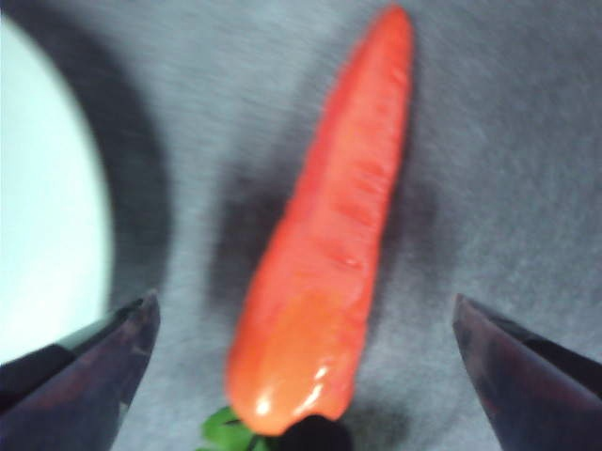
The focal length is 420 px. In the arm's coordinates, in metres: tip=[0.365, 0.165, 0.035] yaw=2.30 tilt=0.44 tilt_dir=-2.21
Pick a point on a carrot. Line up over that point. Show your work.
Carrot: at (324, 264)
Spot straight below the gripper: (308, 305)
Error right in the picture: about 0.006 m
Error up in the picture: about 0.014 m
Picture right, in the arm's axes = (cos(yaw), sin(yaw)) = (cos(2.30), sin(2.30)) = (-0.666, 0.746)
Picture up, in the arm's axes = (-sin(yaw), cos(yaw)) = (-0.746, -0.666)
Move = error right * picture right + error up * picture up = 0.006 * (-0.666, 0.746) + 0.014 * (-0.746, -0.666) = (-0.014, -0.005) m
New position = tip + move = (0.365, 0.165) + (-0.014, -0.005) = (0.351, 0.160) m
Distance to move = sqrt((-0.014)^2 + (-0.005)^2) = 0.015 m
Lined up before moving (within 0.02 m)? 0.015 < 0.02, so yes
